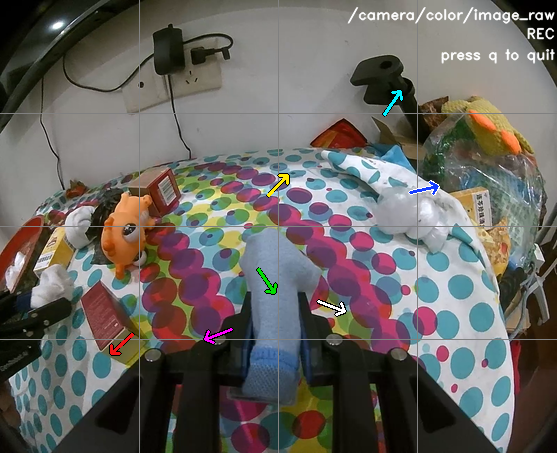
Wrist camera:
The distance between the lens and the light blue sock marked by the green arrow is 0.10 m.
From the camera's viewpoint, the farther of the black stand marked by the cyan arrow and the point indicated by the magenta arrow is the black stand marked by the cyan arrow.
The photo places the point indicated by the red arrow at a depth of 0.10 m.
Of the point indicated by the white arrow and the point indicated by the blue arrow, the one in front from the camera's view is the point indicated by the white arrow.
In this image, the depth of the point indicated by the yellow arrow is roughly 0.26 m.
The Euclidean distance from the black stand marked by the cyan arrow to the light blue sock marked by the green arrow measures 0.29 m.
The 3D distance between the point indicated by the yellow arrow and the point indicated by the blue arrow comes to 0.21 m.
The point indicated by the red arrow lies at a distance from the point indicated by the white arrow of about 0.16 m.
